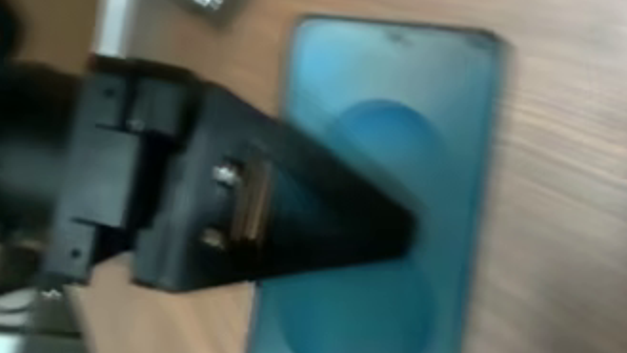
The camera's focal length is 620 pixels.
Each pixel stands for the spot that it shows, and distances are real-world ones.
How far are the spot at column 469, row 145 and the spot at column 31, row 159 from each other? Approx. 0.135 meters.
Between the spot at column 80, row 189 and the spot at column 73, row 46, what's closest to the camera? The spot at column 80, row 189.
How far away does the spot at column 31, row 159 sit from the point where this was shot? Approx. 0.180 meters.
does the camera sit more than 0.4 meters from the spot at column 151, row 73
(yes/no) No.
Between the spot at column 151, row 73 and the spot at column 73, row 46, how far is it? Approx. 0.695 meters.
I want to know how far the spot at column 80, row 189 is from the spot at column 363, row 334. Approx. 0.099 meters.
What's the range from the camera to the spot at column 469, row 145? Approx. 0.199 meters.
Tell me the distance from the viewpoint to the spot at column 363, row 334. Approx. 0.201 meters.
